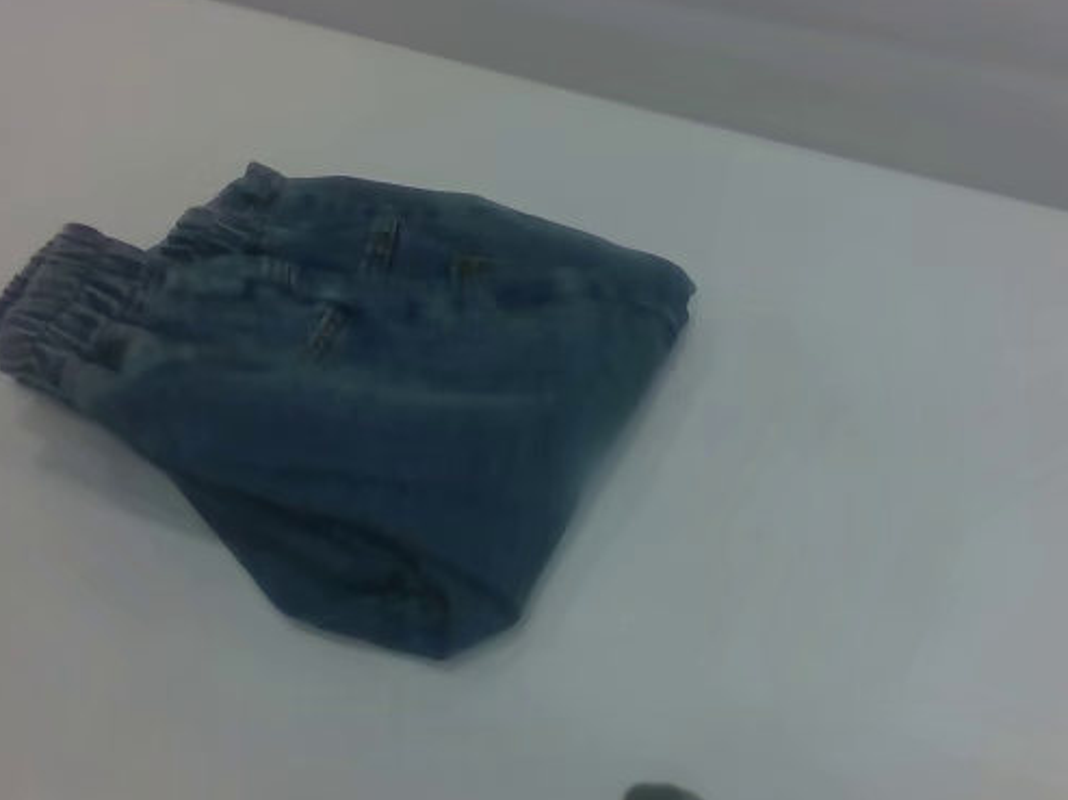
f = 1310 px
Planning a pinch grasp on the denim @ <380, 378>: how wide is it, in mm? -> 230 mm wide.
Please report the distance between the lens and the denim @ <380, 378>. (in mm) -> 571 mm from the camera.
